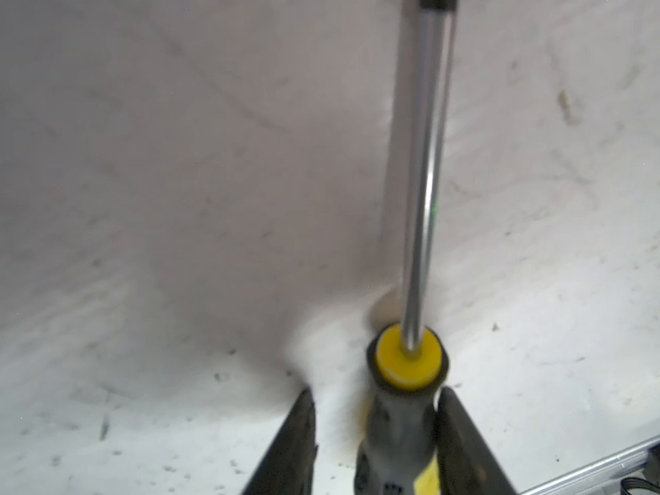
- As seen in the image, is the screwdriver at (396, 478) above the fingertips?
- No.
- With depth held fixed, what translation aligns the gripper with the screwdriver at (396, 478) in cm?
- Right 1cm, then down 1cm.
